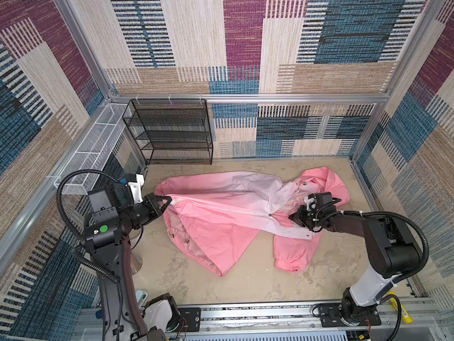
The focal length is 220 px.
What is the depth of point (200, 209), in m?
0.79
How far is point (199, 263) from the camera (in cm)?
86.7
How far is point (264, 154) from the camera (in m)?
1.24
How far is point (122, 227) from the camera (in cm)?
46.9
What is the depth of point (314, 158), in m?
1.26
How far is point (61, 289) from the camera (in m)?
0.70
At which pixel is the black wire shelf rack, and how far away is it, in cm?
(167, 131), 111.9 cm
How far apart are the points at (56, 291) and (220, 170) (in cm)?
78.8
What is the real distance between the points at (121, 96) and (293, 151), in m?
0.88
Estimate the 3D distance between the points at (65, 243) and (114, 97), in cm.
59.9
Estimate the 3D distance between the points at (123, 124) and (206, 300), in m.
0.75
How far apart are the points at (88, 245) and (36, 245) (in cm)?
32.4
